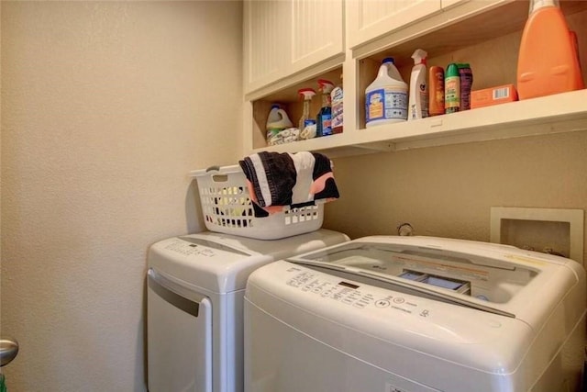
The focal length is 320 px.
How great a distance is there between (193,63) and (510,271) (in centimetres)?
161

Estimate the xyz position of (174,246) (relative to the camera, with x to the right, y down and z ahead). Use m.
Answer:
(-0.49, 0.21, 1.33)

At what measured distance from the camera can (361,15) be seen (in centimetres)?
120

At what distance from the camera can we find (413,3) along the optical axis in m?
1.04

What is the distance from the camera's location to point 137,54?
1.48 m

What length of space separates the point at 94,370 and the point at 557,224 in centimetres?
186

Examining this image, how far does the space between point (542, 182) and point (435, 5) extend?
0.66m

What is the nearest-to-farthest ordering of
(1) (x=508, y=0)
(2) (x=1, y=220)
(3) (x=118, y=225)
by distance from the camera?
(1) (x=508, y=0) → (2) (x=1, y=220) → (3) (x=118, y=225)

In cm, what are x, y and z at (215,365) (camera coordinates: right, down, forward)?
(-23, 51, 97)

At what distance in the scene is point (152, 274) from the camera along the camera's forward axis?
138 centimetres

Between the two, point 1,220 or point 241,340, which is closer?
point 241,340

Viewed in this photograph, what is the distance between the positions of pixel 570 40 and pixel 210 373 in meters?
1.36

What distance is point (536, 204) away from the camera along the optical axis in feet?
3.50

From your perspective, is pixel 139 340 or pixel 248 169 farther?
pixel 139 340

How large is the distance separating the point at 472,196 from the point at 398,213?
0.31m

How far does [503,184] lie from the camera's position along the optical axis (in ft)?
3.73

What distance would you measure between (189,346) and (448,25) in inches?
52.1

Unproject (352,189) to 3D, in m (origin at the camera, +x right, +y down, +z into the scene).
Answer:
(0.30, -0.03, 1.61)

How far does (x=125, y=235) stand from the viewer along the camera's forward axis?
145 centimetres

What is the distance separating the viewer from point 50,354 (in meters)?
1.29

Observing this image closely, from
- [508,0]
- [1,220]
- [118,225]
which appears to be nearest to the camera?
[508,0]

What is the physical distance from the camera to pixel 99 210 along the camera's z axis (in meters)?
1.39

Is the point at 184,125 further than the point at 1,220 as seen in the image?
Yes
